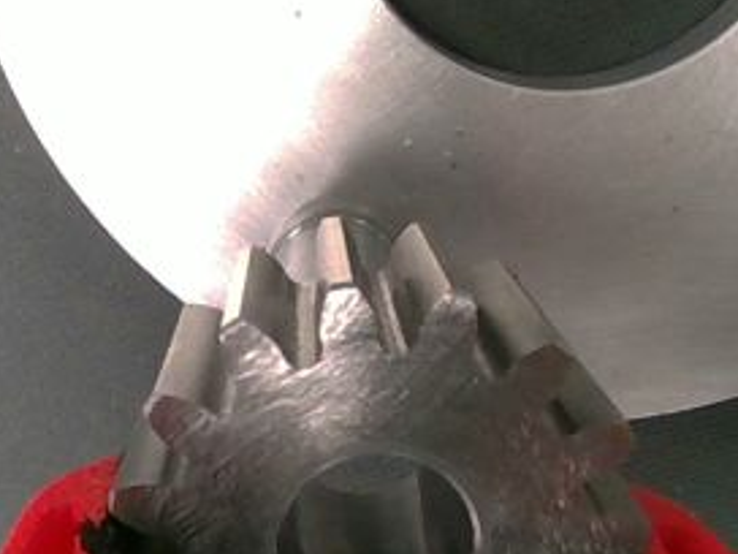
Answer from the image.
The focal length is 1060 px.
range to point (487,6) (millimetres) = 123
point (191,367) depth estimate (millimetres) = 81
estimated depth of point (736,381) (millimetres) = 136
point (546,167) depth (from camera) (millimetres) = 124
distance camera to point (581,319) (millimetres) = 131
